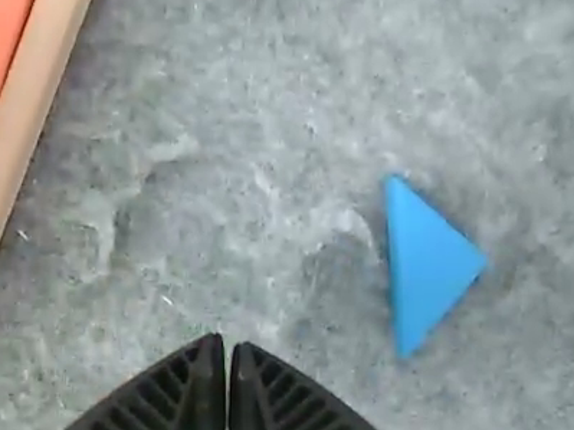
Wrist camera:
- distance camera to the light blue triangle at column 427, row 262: 17 cm
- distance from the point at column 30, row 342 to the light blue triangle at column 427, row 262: 11 cm
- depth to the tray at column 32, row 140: 16 cm
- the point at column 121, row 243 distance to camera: 17 cm
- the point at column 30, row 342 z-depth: 17 cm
